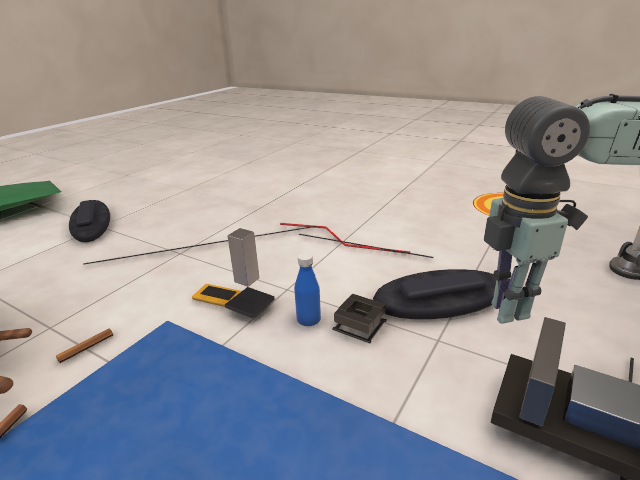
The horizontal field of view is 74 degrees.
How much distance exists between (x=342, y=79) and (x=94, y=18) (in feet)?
6.70

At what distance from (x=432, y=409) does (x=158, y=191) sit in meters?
1.51

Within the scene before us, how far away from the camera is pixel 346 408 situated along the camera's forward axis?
2.635ft

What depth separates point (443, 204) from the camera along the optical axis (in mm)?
1645

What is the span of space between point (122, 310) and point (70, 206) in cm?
88.1

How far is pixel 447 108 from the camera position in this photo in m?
3.23

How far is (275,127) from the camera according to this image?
9.411 ft

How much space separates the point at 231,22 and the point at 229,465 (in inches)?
175.41

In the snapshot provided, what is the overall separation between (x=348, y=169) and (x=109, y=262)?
1142 mm

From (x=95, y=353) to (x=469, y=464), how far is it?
808 mm

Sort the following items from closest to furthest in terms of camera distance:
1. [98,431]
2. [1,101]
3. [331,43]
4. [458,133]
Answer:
[98,431] → [458,133] → [1,101] → [331,43]

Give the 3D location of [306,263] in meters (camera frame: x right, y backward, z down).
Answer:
(-0.030, -0.960, 0.053)

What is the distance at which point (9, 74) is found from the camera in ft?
9.42

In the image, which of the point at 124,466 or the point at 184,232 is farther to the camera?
the point at 184,232

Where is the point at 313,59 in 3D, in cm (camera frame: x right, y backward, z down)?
(-6.0, -398.4, -167.9)

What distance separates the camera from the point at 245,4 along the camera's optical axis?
13.516 ft

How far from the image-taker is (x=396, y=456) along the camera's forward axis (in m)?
0.71

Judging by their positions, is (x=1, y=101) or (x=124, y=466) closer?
(x=124, y=466)

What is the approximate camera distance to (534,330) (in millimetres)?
990

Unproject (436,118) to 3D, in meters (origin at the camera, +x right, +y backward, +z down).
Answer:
(0.800, -2.943, -0.835)

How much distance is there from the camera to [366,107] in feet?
11.04

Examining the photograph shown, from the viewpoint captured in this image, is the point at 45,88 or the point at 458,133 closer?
the point at 458,133

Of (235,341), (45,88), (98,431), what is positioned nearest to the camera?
(98,431)
